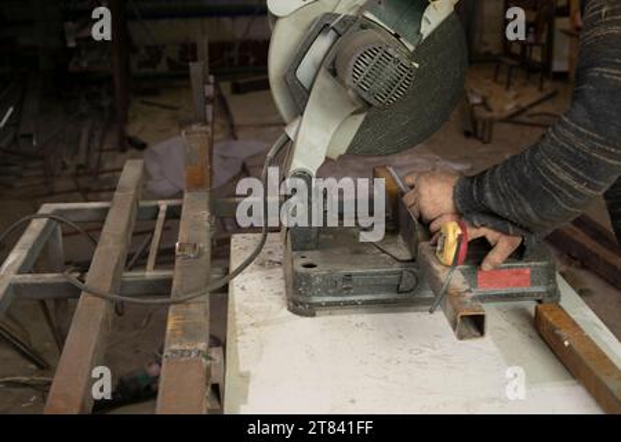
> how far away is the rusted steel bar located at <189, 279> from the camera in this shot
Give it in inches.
93.3
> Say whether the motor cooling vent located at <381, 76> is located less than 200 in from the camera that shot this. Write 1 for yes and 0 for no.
1
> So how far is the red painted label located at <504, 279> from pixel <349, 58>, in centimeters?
58.8
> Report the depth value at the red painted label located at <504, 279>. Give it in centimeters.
237.9
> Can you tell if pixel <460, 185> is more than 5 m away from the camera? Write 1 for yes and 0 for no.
0
